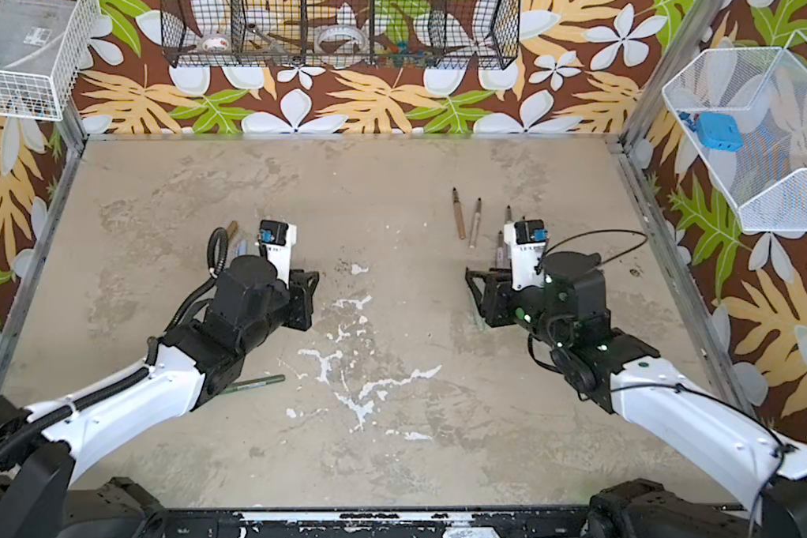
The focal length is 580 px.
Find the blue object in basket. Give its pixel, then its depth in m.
(716, 130), 0.872 m
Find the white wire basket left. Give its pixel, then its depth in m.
(13, 39), 0.869 m
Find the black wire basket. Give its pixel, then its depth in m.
(240, 3), 0.979 m
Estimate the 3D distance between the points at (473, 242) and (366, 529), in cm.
50.5
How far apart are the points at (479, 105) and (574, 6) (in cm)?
25.9
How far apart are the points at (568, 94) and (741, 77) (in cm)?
29.9
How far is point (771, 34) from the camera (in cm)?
87.2
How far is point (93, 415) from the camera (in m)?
0.489
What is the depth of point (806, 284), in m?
0.802
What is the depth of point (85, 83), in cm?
115.6
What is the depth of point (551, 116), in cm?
122.7
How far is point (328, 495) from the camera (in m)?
0.801
